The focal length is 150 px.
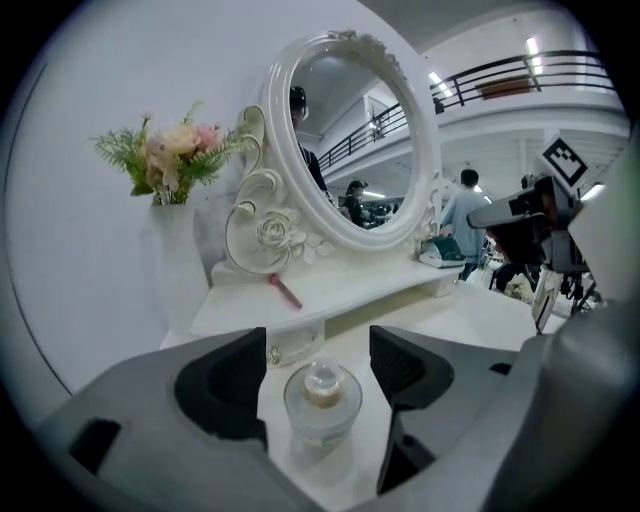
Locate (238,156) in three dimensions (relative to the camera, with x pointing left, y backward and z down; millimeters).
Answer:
(146, -223, -178)

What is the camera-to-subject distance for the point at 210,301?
0.204 metres

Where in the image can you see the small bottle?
(323, 402)

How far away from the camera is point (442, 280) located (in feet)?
1.251

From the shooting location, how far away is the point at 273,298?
0.228 meters

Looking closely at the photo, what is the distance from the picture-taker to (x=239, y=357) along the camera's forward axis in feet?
0.186

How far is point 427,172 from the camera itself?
0.420 m

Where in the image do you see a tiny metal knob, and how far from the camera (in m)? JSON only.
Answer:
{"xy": [274, 353], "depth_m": 0.177}

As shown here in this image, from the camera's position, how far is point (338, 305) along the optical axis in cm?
21.8

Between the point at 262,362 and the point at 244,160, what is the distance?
0.995ft

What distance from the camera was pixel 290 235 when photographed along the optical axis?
11.17 inches

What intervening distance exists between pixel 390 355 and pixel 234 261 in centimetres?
26.4

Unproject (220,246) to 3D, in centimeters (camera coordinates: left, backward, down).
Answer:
(19.4, -26.3, -1.8)

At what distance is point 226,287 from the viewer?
25.1 centimetres

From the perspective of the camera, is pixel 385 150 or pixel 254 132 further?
pixel 385 150

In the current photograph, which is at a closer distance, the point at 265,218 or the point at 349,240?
the point at 265,218

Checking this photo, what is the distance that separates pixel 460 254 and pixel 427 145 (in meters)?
0.397

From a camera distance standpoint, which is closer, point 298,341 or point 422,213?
point 298,341

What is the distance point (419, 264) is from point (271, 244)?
1.455ft
